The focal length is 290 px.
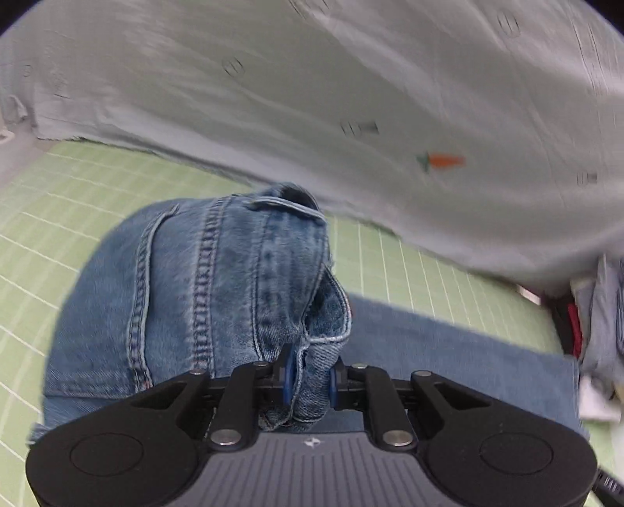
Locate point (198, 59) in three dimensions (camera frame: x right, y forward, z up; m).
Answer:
(-0.158, 0.295, 0.310)

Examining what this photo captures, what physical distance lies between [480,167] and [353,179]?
0.20 m

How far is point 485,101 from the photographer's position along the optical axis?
0.27m

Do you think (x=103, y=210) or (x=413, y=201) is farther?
(x=413, y=201)

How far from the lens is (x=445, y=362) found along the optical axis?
32.0 centimetres

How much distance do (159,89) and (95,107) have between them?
0.15 metres

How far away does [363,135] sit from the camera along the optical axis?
365 millimetres

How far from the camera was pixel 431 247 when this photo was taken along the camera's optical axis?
1.553ft

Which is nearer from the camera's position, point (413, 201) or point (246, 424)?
point (246, 424)

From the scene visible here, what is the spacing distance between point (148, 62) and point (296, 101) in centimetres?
24.5

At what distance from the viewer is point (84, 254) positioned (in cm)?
23.8

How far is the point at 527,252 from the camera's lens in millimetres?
443

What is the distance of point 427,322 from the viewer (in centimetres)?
35.1

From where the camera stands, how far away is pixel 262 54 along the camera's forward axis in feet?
0.94

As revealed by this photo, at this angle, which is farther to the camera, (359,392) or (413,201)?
(413,201)

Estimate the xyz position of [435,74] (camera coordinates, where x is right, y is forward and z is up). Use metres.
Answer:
(0.150, 0.263, 0.252)

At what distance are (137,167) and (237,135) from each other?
6.24 inches

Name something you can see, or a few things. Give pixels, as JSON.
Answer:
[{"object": "blue denim jeans", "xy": [203, 289]}]
